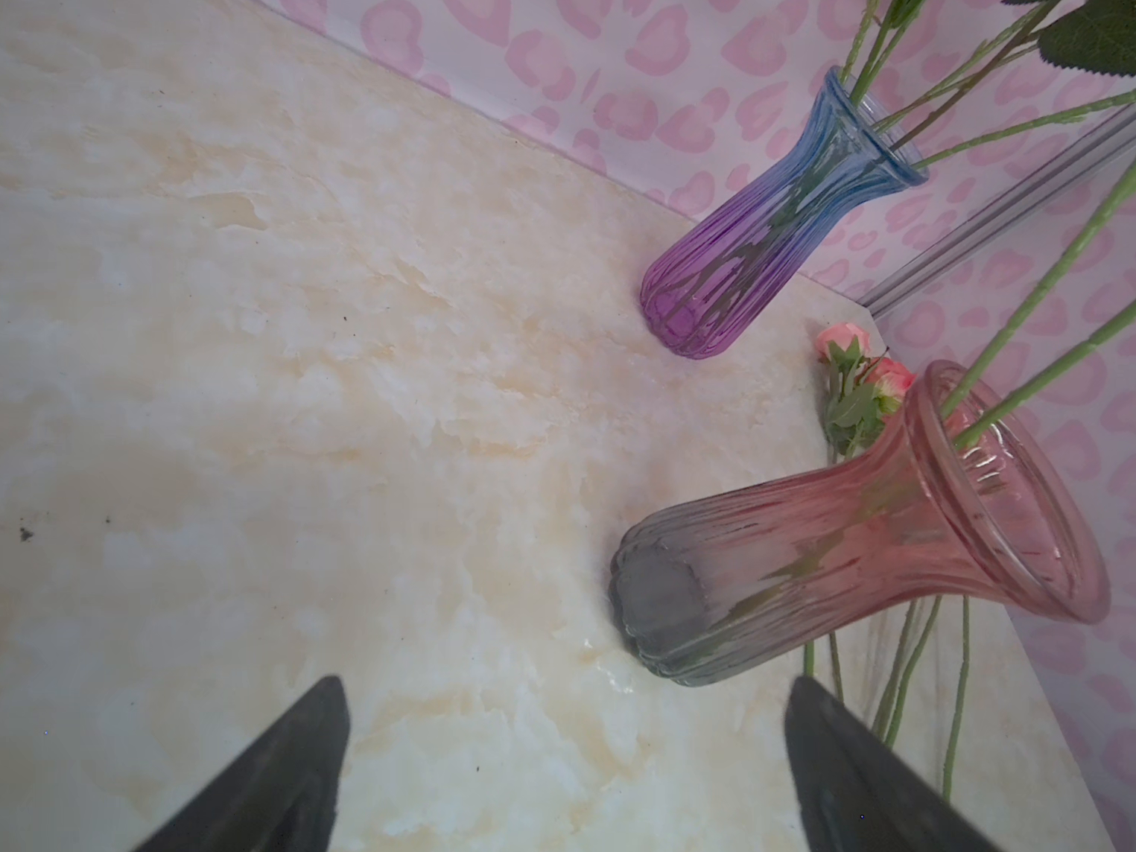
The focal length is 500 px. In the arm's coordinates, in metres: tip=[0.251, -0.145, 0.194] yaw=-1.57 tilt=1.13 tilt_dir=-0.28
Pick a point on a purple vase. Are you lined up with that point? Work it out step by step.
Purple vase: pixel (727, 266)
Where the gripper would land, going straight down: (350, 749)
Error right in the image ≈ 0.217 m
Error up in the image ≈ 0.326 m
Image right, in the arm's axes = (cos(yaw), sin(yaw)) = (cos(-1.57), sin(-1.57)) = (0.001, -1.000)
Image up, in the arm's axes = (-sin(yaw), cos(yaw)) = (1.000, 0.001)
Move = error right * image right + error up * image up = 0.217 * (0.001, -1.000) + 0.326 * (1.000, 0.001) = (0.326, -0.217) m
Target = tip + move = (0.251, -0.145) + (0.326, -0.217) = (0.577, -0.362) m
Distance to move = sqrt(0.326^2 + (-0.217)^2) = 0.392 m
Lined up (within 0.02 m)? 0.392 >= 0.02, so no
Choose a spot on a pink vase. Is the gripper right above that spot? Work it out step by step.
Pink vase: pixel (742, 573)
Where the gripper would land, going straight down: (350, 749)
Error right in the image ≈ 0.157 m
Error up in the image ≈ 0.070 m
Image right, in the arm's axes = (cos(yaw), sin(yaw)) = (cos(-1.57), sin(-1.57)) = (0.001, -1.000)
Image up, in the arm's axes = (-sin(yaw), cos(yaw)) = (1.000, 0.001)
Move = error right * image right + error up * image up = 0.157 * (0.001, -1.000) + 0.070 * (1.000, 0.001) = (0.070, -0.157) m
Target = tip + move = (0.251, -0.145) + (0.070, -0.157) = (0.321, -0.302) m
Distance to move = sqrt(0.070^2 + (-0.157)^2) = 0.172 m
Lined up (within 0.02 m)? 0.172 >= 0.02, so no
